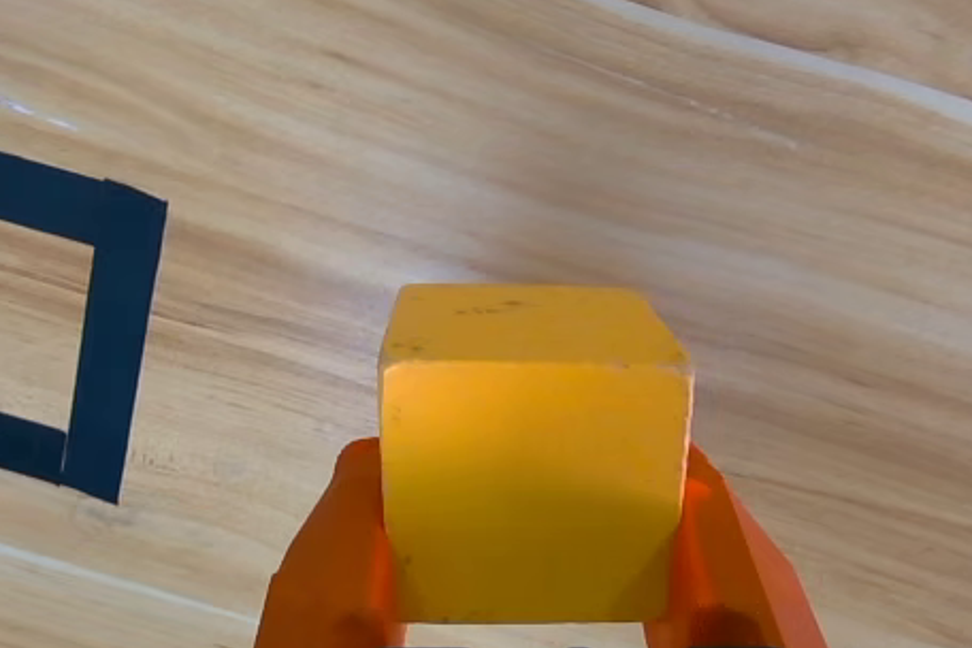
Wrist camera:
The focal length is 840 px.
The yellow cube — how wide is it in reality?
1.7 in
